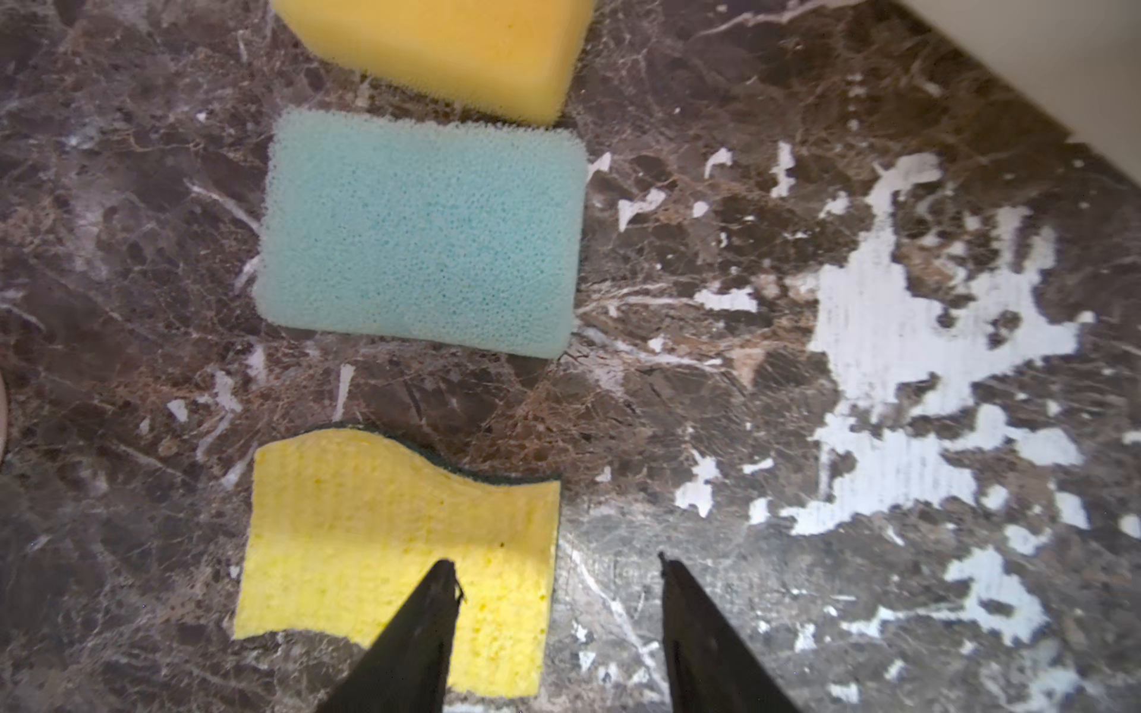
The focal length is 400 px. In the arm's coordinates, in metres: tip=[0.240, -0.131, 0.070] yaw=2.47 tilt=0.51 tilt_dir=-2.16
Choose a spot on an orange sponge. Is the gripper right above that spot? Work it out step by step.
Orange sponge: pixel (444, 49)
Where the gripper would land: (563, 516)
Error right in the picture ≈ -0.040 m
Error up in the picture ≈ 0.150 m
Picture right, in the arm's axes = (cos(yaw), sin(yaw)) = (cos(2.47), sin(2.47)) = (-0.783, 0.622)
Picture up, in the arm's axes = (-sin(yaw), cos(yaw)) = (-0.622, -0.783)
Move = error right * picture right + error up * picture up = -0.040 * (-0.783, 0.622) + 0.150 * (-0.622, -0.783) = (-0.062, -0.142) m
Target = tip + move = (0.240, -0.131) + (-0.062, -0.142) = (0.178, -0.273) m
Distance to move = sqrt((-0.062)^2 + (-0.142)^2) = 0.155 m
Lined up (within 0.02 m)? 0.155 >= 0.02, so no
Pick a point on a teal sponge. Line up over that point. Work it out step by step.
Teal sponge: pixel (419, 235)
Where the gripper would land: (563, 516)
Error right in the picture ≈ -0.049 m
Error up in the picture ≈ 0.090 m
Picture right, in the arm's axes = (cos(yaw), sin(yaw)) = (cos(2.47), sin(2.47)) = (-0.783, 0.622)
Picture up, in the arm's axes = (-sin(yaw), cos(yaw)) = (-0.622, -0.783)
Move = error right * picture right + error up * picture up = -0.049 * (-0.783, 0.622) + 0.090 * (-0.622, -0.783) = (-0.018, -0.101) m
Target = tip + move = (0.240, -0.131) + (-0.018, -0.101) = (0.222, -0.232) m
Distance to move = sqrt((-0.018)^2 + (-0.101)^2) = 0.103 m
Lined up before the move (within 0.02 m)? 0.103 >= 0.02, so no
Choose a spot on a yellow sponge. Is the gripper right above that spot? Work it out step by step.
Yellow sponge: pixel (396, 530)
Where the gripper would land: (563, 516)
Error right in the picture ≈ -0.058 m
Error up in the picture ≈ -0.004 m
Picture right, in the arm's axes = (cos(yaw), sin(yaw)) = (cos(2.47), sin(2.47)) = (-0.783, 0.622)
Picture up, in the arm's axes = (-sin(yaw), cos(yaw)) = (-0.622, -0.783)
Move = error right * picture right + error up * picture up = -0.058 * (-0.783, 0.622) + (-0.004) * (-0.622, -0.783) = (0.048, -0.033) m
Target = tip + move = (0.240, -0.131) + (0.048, -0.033) = (0.288, -0.164) m
Distance to move = sqrt(0.048^2 + (-0.033)^2) = 0.058 m
Lined up (within 0.02 m)? 0.058 >= 0.02, so no
